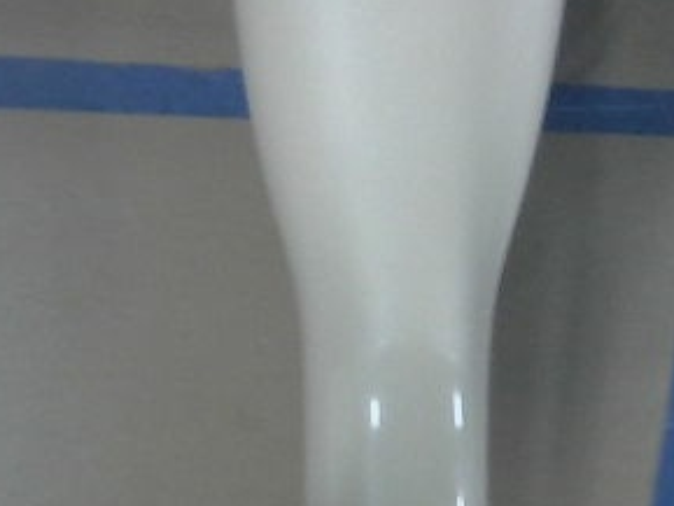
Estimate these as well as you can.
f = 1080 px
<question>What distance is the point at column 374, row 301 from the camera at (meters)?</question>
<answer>0.134 m</answer>
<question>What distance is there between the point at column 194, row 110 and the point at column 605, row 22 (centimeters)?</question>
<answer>8.9 cm</answer>
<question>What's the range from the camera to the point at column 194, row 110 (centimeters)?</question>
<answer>22.5 cm</answer>
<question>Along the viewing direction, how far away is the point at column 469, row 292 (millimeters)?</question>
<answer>136 mm</answer>
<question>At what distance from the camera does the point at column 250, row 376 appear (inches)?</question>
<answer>9.5 in</answer>
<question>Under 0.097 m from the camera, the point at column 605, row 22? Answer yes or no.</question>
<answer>No</answer>
